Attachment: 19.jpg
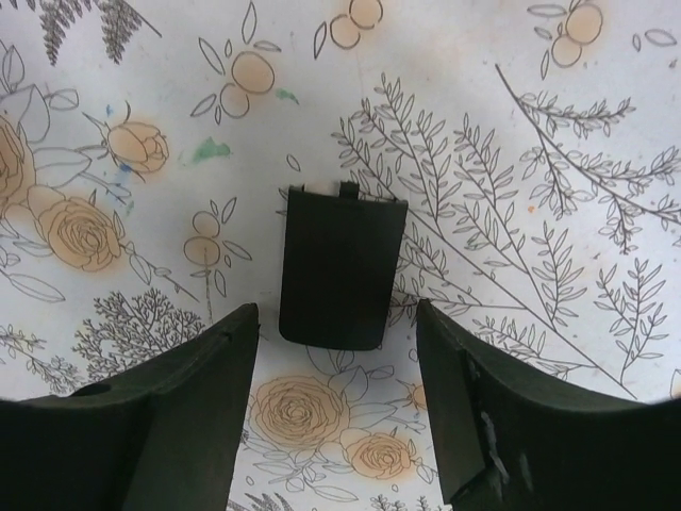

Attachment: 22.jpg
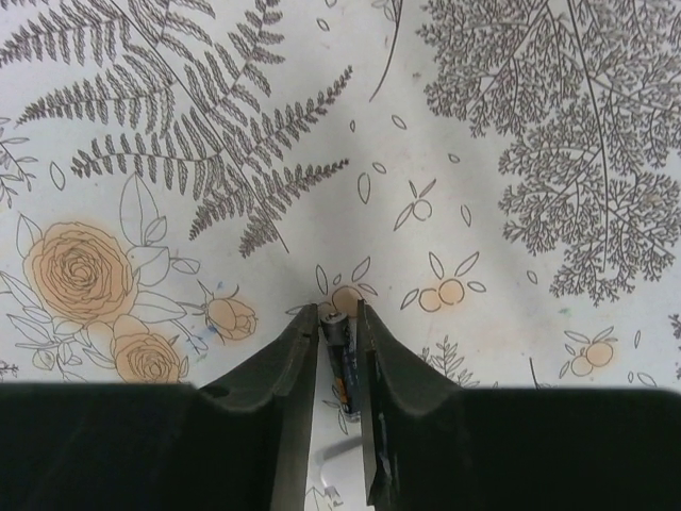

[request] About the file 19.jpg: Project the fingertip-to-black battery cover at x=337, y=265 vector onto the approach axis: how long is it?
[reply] About 7 millimetres
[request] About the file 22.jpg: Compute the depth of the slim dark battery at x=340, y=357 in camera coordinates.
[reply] About 153 millimetres
